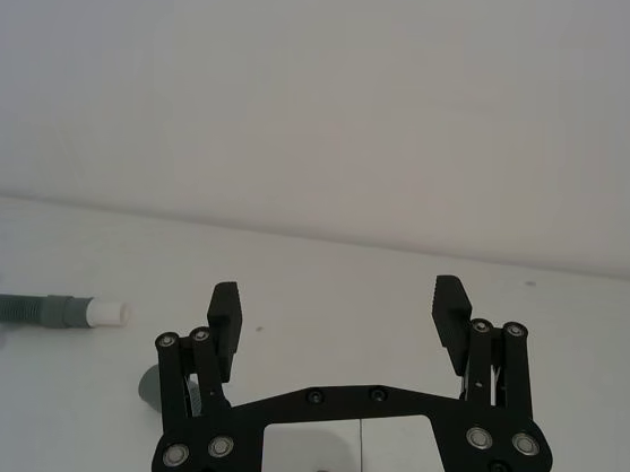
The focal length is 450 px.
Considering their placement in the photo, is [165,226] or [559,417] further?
[165,226]

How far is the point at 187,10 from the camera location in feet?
1.32

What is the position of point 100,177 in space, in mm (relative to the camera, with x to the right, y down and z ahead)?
(-271, -73, 562)

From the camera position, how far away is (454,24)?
368mm

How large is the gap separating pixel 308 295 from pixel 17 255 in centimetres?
31.6

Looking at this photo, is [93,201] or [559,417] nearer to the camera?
[559,417]

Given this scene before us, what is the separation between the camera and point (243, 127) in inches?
18.09

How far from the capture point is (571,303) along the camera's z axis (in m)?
0.40

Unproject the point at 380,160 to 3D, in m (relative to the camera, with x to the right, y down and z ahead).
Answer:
(0.065, -0.075, 0.445)

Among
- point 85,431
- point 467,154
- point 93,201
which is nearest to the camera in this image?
point 85,431

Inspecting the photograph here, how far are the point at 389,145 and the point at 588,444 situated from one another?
0.29m

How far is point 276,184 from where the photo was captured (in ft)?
1.60

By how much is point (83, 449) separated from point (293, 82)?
0.34m

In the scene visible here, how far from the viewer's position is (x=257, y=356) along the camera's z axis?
0.36 meters

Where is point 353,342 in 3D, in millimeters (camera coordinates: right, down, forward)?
(32, 89, 367)

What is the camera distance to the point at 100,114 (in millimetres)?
500

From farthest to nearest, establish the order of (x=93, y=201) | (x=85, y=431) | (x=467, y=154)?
(x=93, y=201) → (x=467, y=154) → (x=85, y=431)

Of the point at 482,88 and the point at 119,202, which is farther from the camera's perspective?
the point at 119,202

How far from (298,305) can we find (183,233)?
0.18 meters

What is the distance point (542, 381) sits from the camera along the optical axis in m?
0.33

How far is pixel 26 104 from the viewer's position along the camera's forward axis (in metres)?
0.51

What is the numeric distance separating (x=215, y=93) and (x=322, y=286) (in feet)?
0.71

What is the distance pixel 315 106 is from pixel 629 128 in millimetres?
278
